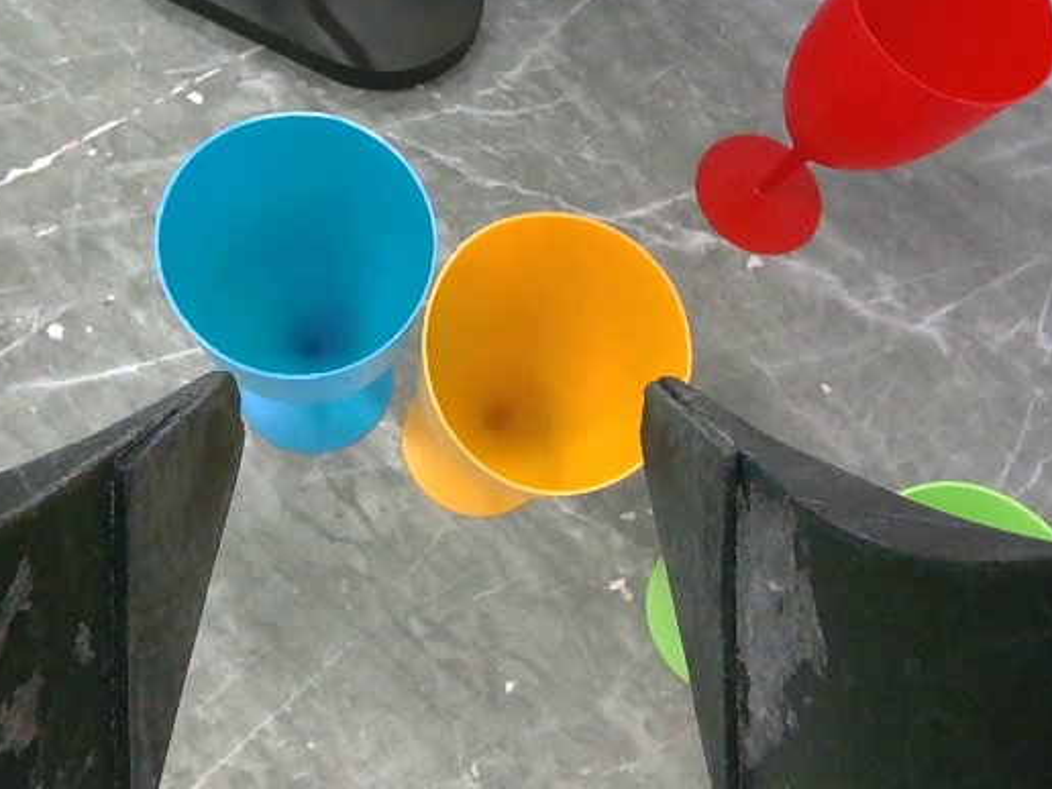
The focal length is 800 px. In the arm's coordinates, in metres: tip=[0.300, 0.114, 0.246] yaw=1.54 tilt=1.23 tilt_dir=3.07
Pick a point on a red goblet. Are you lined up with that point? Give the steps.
Red goblet: pixel (934, 33)
Where the gripper would land, going straight down: (402, 503)
Offset right in the picture ≈ 0.217 m
Offset up in the picture ≈ 0.188 m
Picture right, in the arm's axes = (cos(yaw), sin(yaw)) = (cos(1.54), sin(1.54)) = (0.031, 1.000)
Picture up, in the arm's axes = (-sin(yaw), cos(yaw)) = (-1.000, 0.031)
Move = offset right * picture right + offset up * picture up = 0.217 * (0.031, 1.000) + 0.188 * (-1.000, 0.031) = (-0.181, 0.223) m
Goal = tip + move = (0.300, 0.114) + (-0.181, 0.223) = (0.119, 0.337) m
Distance to move = sqrt((-0.181)^2 + 0.223^2) = 0.287 m
Lined up (within 0.02 m)? 0.287 >= 0.02, so no
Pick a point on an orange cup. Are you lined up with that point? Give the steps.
Orange cup: pixel (553, 319)
Where the gripper would land, going straight down: (402, 503)
Offset right in the picture ≈ 0.050 m
Offset up in the picture ≈ 0.058 m
Picture right, in the arm's axes = (cos(yaw), sin(yaw)) = (cos(1.54), sin(1.54)) = (0.031, 1.000)
Picture up, in the arm's axes = (-sin(yaw), cos(yaw)) = (-1.000, 0.031)
Move = offset right * picture right + offset up * picture up = 0.050 * (0.031, 1.000) + 0.058 * (-1.000, 0.031) = (-0.056, 0.052) m
Goal = tip + move = (0.300, 0.114) + (-0.056, 0.052) = (0.244, 0.166) m
Distance to move = sqrt((-0.056)^2 + 0.052^2) = 0.076 m
Lined up (within 0.02 m)? 0.076 >= 0.02, so no
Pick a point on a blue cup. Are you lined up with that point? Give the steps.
Blue cup: pixel (296, 243)
Where the gripper would land, going straight down: (402, 503)
Offset right in the picture ≈ -0.047 m
Offset up in the picture ≈ 0.086 m
Picture right, in the arm's axes = (cos(yaw), sin(yaw)) = (cos(1.54), sin(1.54)) = (0.031, 1.000)
Picture up, in the arm's axes = (-sin(yaw), cos(yaw)) = (-1.000, 0.031)
Move = offset right * picture right + offset up * picture up = -0.047 * (0.031, 1.000) + 0.086 * (-1.000, 0.031) = (-0.087, -0.044) m
Goal = tip + move = (0.300, 0.114) + (-0.087, -0.044) = (0.213, 0.070) m
Distance to move = sqrt((-0.087)^2 + (-0.044)^2) = 0.097 m
Lined up (within 0.02 m)? 0.097 >= 0.02, so no
